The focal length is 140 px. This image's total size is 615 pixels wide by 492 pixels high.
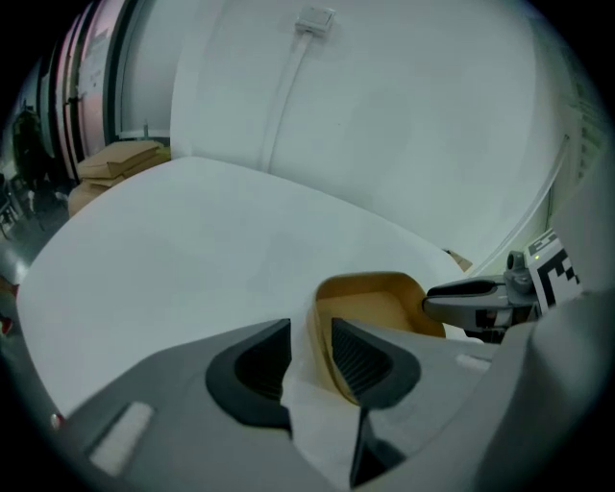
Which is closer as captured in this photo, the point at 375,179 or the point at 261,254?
the point at 261,254

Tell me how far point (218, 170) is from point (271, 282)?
358mm

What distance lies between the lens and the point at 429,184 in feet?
1.438

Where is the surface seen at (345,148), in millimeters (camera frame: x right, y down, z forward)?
(110, -301, 384)

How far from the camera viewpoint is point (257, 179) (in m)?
0.355

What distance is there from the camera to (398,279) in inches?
6.97

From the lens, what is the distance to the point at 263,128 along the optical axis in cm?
34.5

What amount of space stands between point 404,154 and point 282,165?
39.9cm

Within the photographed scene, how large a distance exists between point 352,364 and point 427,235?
777 millimetres

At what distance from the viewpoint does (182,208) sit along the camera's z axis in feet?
0.637

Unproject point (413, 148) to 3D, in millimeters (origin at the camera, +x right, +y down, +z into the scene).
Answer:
(341, -324, 359)

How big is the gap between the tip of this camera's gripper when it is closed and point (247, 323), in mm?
73

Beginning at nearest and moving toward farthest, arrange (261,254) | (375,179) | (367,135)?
(261,254) → (367,135) → (375,179)

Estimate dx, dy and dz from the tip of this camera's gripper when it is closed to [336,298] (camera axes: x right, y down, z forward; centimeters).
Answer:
(2.3, 0.5, 4.9)

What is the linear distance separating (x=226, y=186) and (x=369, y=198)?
0.456m

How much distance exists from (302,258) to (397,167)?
0.464m

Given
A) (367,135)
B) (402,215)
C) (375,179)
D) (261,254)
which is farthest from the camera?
(402,215)

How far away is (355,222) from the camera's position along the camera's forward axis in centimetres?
35.9

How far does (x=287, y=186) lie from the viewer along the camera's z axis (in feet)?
1.248

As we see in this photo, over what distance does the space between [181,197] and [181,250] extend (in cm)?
13.8

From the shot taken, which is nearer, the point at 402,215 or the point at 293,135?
the point at 293,135

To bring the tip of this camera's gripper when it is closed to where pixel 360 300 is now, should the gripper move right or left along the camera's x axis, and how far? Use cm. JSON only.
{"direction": "right", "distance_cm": 5.4}

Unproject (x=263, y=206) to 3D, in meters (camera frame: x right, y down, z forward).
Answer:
(-0.090, -0.082, 0.274)

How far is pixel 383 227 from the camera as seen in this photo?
1.363 ft

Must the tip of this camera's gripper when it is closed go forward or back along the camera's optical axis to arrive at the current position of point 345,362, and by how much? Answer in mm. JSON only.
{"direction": "back", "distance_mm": 24}

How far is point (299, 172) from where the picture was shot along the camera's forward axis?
1.447 feet

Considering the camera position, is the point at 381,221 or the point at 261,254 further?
the point at 381,221
